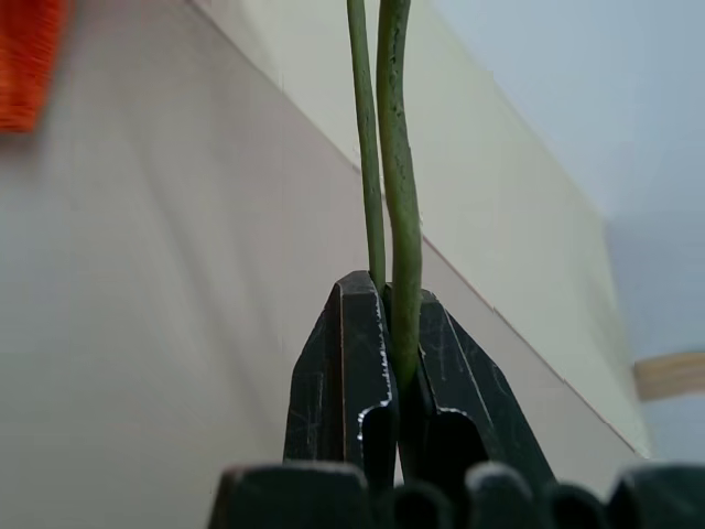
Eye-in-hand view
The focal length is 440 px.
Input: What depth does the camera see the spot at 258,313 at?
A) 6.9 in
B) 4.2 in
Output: A) 6.9 in
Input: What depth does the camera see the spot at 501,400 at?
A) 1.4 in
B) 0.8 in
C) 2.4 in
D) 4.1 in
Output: C) 2.4 in
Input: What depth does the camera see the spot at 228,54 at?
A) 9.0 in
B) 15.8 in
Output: A) 9.0 in
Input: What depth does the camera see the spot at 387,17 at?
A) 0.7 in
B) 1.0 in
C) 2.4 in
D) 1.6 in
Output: C) 2.4 in
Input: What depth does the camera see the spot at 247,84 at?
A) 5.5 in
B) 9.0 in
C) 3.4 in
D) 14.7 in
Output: B) 9.0 in
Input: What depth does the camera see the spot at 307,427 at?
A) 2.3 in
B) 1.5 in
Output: A) 2.3 in
